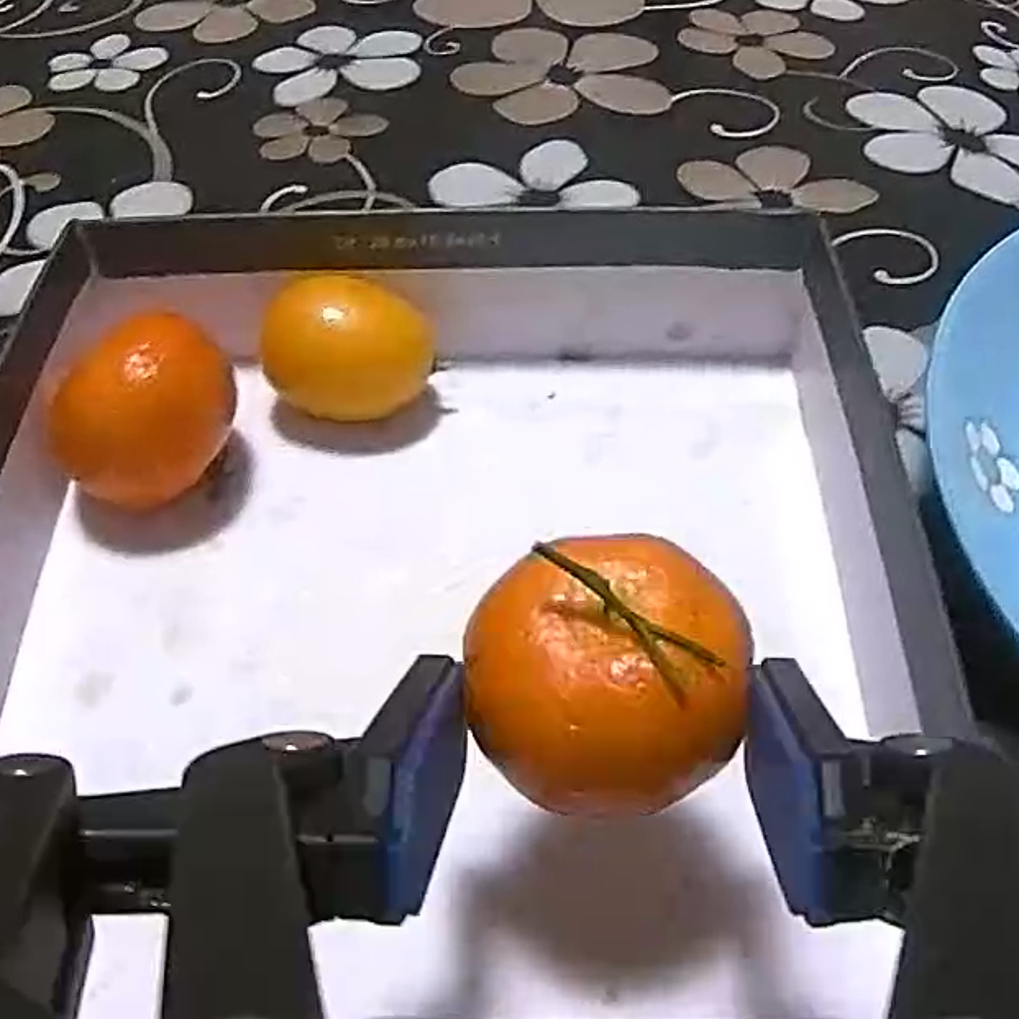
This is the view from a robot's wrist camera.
**What's the actual width across the tangerine at (607, 673), in centimeters? Digits only.**
3.4

**How far off is the tangerine at (607, 673) from the tray at (840, 358), in centimeters? Digits only.**
12.7

**Give me the depth of the tray at (840, 358). In centimeters, please. Digits only.**
25.0

**At what distance from the camera does the tangerine at (607, 673) appear, in centimeters? Digits only.**
14.0

